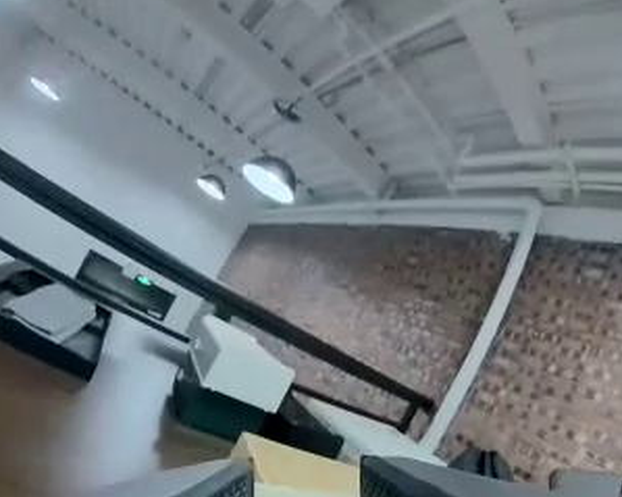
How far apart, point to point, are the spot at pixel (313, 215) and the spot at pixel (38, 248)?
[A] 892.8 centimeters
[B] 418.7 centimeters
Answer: B
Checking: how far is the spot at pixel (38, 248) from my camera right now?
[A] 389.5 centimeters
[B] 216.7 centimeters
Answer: A
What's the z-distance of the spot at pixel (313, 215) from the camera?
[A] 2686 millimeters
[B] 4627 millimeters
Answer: B
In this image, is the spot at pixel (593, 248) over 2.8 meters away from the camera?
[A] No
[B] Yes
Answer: A
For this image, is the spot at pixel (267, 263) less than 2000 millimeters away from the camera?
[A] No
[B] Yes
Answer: A
